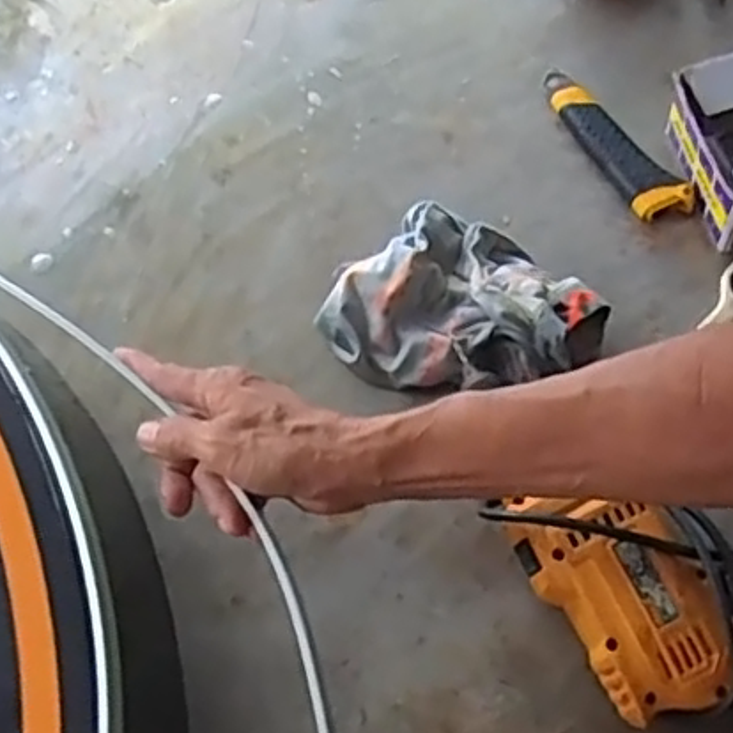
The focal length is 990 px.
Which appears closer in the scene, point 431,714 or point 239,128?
point 431,714

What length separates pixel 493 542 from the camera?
64.7 centimetres

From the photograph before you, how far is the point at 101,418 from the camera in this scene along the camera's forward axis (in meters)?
0.722

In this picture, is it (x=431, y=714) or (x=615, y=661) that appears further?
(x=431, y=714)

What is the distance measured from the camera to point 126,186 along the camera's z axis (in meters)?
0.782

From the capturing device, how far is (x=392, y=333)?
68.4 centimetres

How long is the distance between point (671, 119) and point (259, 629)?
1.502ft

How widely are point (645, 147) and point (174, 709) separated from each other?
0.521 meters

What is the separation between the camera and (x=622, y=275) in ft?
2.299

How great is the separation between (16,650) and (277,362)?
0.889 feet

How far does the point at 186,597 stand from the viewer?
2.221 feet

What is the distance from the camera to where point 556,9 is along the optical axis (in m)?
0.788

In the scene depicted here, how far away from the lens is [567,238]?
712 mm

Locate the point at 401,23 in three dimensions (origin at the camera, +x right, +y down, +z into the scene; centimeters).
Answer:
(2.9, -28.4, 80.6)

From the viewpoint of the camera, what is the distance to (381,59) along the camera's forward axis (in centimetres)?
79.5

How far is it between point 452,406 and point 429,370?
0.645 feet

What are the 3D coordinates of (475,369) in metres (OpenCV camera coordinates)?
(0.072, 0.001, 0.650)

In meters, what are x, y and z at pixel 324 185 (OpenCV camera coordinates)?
(-0.031, -0.139, 0.754)

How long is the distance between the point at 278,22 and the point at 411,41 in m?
0.111

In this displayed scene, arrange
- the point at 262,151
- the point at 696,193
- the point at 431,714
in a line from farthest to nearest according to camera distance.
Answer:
1. the point at 262,151
2. the point at 696,193
3. the point at 431,714

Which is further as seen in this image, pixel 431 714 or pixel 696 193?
pixel 696 193

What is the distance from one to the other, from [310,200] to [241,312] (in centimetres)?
10.1

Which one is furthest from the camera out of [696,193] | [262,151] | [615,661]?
[262,151]
